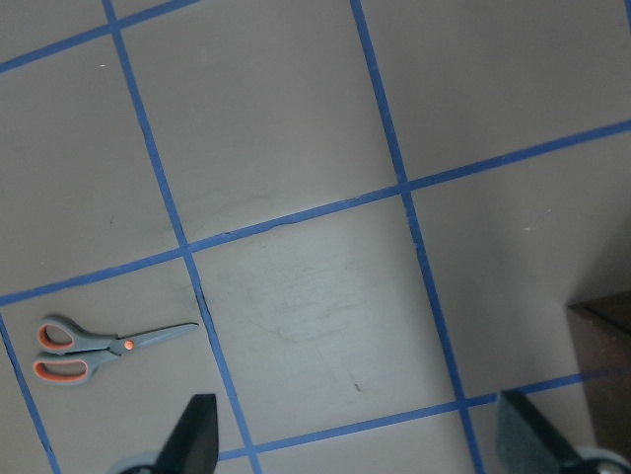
| the spot at (46, 357) minus the spot at (565, 170) depth | 7.6 cm |
| the spot at (544, 292) range from camera | 46.2 cm |
| the spot at (48, 28) depth value | 47.7 cm |
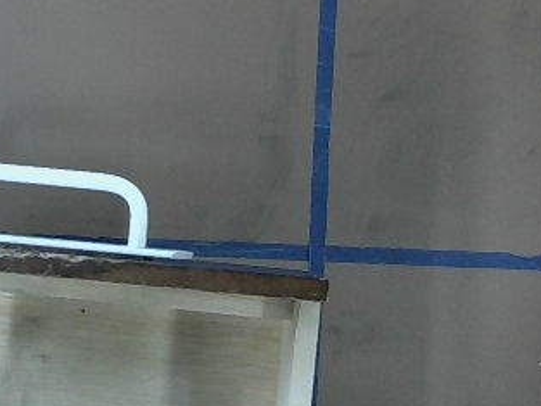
| the spot at (325, 166) minus the spot at (25, 170) depth | 14.6 cm |
| the spot at (144, 144) range from camera | 48.2 cm |
| the spot at (132, 163) depth value | 48.2 cm |
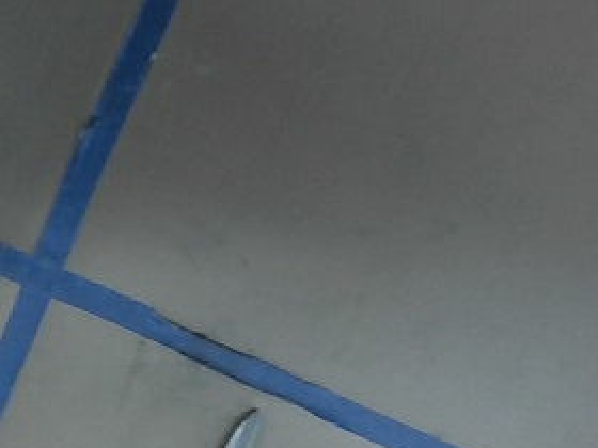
| the spot at (317, 312) range from camera | 32.8 cm |
| the spot at (594, 171) depth value | 33.7 cm |
